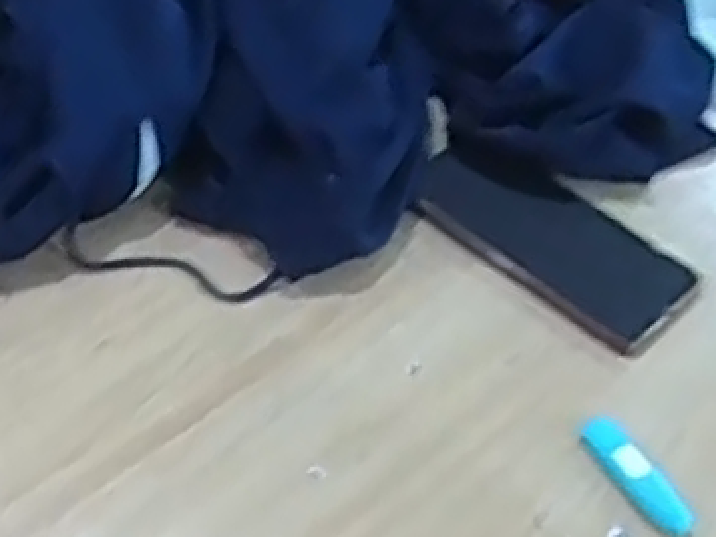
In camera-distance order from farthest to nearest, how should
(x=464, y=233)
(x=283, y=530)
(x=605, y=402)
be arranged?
1. (x=464, y=233)
2. (x=605, y=402)
3. (x=283, y=530)

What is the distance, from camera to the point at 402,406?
63.9 cm

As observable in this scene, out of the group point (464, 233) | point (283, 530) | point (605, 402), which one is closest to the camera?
point (283, 530)

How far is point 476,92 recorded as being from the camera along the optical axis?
76.4 centimetres

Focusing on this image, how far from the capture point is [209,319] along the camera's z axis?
661mm

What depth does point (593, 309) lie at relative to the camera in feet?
2.25

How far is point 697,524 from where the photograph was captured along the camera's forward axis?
607mm

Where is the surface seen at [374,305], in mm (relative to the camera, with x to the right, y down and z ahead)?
(9, 20, 685)

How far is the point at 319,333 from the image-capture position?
2.192 feet

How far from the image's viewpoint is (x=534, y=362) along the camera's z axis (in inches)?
25.95

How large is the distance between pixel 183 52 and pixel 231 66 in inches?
1.14

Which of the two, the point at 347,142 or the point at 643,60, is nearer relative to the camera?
the point at 347,142

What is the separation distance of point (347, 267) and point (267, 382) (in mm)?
82

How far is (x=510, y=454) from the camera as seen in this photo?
62.4 centimetres

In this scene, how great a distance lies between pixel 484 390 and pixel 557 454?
5.0 cm

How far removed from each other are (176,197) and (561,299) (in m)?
0.23

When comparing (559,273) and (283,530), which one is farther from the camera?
(559,273)

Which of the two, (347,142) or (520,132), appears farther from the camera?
(520,132)

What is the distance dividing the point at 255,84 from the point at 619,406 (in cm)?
26.4

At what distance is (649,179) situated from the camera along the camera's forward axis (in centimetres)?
74.1

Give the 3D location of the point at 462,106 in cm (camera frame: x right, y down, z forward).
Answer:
(6.3, -10.0, 75.2)

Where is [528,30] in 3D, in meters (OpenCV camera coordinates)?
(0.107, -0.152, 0.780)

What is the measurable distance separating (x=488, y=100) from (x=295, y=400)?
0.23 metres
